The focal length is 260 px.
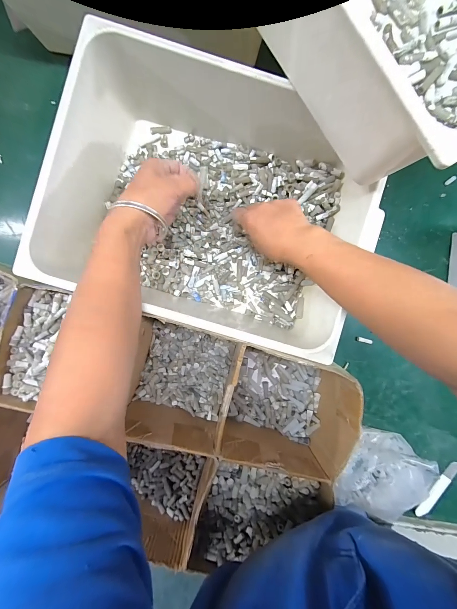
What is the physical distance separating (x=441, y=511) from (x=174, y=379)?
1.538ft

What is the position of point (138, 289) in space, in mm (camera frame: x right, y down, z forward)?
(-92, -15, 269)

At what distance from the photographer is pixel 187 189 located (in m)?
0.284

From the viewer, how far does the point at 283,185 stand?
36.6 centimetres

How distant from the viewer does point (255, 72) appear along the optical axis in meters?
0.283

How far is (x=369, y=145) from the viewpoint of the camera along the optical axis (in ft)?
0.750

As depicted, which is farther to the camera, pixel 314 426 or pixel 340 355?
pixel 340 355

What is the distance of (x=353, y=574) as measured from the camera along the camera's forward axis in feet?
0.641

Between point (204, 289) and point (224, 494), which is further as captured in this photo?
point (204, 289)

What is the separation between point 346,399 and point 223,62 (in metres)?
0.401

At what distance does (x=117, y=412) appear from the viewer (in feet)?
0.713

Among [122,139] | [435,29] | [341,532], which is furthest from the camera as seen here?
[122,139]

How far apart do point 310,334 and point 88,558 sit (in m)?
0.277

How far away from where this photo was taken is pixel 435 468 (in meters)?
0.348

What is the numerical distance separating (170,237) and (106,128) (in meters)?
0.154

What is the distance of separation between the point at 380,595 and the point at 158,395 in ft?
0.937

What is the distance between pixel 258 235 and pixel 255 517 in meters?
0.333

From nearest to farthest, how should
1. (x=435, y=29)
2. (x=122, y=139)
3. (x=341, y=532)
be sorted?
(x=341, y=532) → (x=435, y=29) → (x=122, y=139)

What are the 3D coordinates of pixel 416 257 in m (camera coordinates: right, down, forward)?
(0.292, -0.073, 0.408)

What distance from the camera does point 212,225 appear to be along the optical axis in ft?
1.281

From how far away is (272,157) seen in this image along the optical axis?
381 millimetres

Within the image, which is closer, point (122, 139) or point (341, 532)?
point (341, 532)

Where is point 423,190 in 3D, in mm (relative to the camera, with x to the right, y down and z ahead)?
(302, -177, 406)
